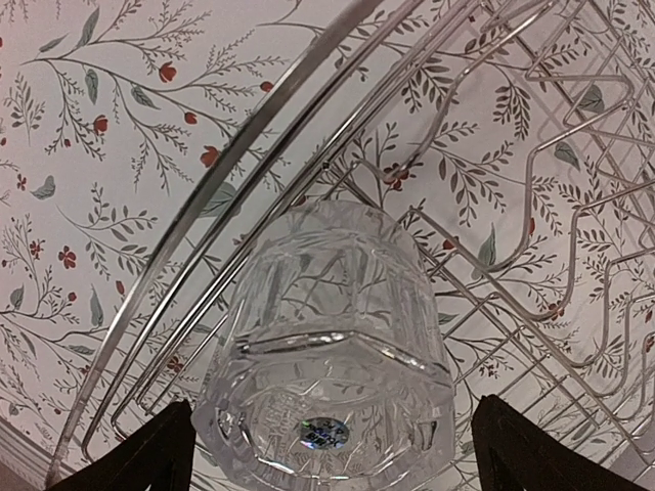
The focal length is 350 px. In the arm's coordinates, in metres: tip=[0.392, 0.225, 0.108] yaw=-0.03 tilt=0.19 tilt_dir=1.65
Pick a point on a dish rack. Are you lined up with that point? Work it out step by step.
Dish rack: pixel (323, 178)
Where the gripper would land: (333, 422)
Gap right in the image ~ -0.004 m
Gap up in the image ~ 0.062 m
Image right, in the arm's axes = (cos(yaw), sin(yaw)) = (cos(-0.03), sin(-0.03)) = (1.000, -0.030)
Image up, in the arm's axes = (-sin(yaw), cos(yaw)) = (0.030, 1.000)
Move = gap right * image right + gap up * image up = -0.004 * (1.000, -0.030) + 0.062 * (0.030, 1.000) = (-0.002, 0.062) m
Target = tip + move = (0.392, 0.225) + (-0.002, 0.062) = (0.390, 0.287) m
Distance to move = sqrt((-0.002)**2 + 0.062**2) = 0.062 m
Lined up (within 0.02 m)? 0.062 >= 0.02, so no
